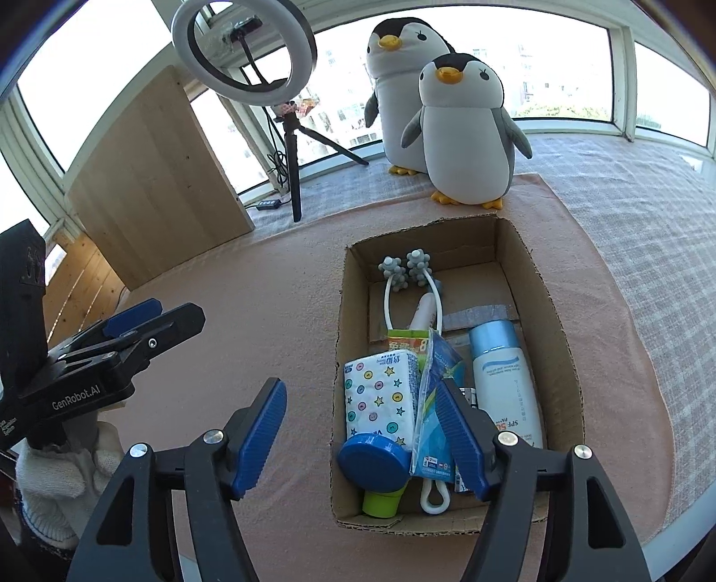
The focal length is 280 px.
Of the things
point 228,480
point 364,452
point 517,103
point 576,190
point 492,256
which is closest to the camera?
point 228,480

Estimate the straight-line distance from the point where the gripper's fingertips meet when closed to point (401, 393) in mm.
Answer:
58

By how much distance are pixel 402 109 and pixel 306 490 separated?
1.662ft

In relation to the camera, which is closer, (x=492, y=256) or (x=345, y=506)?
(x=345, y=506)

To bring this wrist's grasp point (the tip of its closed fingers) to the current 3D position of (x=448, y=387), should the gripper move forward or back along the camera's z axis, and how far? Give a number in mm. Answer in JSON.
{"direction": "back", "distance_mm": 27}

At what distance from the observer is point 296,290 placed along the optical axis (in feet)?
1.209

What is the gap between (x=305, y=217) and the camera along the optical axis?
474 mm

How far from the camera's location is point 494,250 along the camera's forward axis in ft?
0.892

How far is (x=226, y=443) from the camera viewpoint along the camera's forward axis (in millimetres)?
70

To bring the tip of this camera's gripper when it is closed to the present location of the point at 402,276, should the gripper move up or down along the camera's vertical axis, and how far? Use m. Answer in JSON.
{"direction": "up", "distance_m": 0.072}

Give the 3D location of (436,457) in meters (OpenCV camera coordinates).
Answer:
(0.051, 0.098, 0.162)

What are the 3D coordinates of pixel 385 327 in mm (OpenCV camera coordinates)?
(26, 17, 282)

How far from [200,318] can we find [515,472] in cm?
16.4

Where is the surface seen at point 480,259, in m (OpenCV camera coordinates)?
(0.134, -0.056, 0.282)

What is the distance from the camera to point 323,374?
0.283 m

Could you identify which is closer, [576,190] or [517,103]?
[576,190]

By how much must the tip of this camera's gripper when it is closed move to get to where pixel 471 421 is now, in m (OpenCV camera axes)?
(0.036, 0.000, -0.048)

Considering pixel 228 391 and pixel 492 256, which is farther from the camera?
pixel 228 391

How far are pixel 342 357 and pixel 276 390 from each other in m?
0.120

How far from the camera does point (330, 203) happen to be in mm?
472

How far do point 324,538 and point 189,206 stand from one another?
609 millimetres

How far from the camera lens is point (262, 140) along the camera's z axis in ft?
1.532

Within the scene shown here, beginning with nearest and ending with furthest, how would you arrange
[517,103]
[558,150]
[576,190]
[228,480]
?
1. [228,480]
2. [576,190]
3. [558,150]
4. [517,103]

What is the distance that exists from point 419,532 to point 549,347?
0.536ft

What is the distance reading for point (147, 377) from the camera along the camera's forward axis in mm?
395

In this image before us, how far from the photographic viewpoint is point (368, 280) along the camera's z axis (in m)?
0.319

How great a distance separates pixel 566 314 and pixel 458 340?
12.1 cm
